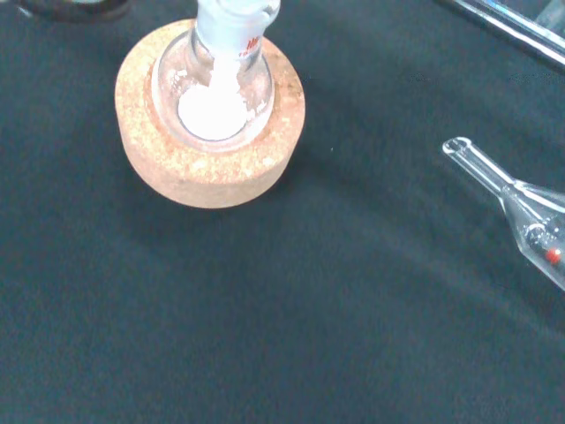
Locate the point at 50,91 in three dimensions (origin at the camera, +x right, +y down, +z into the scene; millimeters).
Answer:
(-105, -55, 244)

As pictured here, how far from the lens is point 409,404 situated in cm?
22.8

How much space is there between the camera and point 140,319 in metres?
0.218

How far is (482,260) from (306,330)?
0.094 m

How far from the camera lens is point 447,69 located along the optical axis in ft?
0.968

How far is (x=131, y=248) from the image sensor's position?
0.227 m

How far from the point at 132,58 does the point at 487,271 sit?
0.612 feet

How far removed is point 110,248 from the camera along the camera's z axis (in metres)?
0.225

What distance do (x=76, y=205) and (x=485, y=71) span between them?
0.224 meters

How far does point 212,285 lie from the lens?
228mm

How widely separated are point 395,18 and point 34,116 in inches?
7.58

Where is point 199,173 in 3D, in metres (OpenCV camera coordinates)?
(-0.034, -0.016, 0.215)

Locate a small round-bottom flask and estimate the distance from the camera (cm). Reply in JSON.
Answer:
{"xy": [214, 93], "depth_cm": 20.9}

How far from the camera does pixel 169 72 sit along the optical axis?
0.698 feet

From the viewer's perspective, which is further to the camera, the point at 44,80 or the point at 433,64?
the point at 433,64

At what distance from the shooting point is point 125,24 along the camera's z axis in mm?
264

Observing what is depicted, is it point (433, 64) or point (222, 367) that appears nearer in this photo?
point (222, 367)
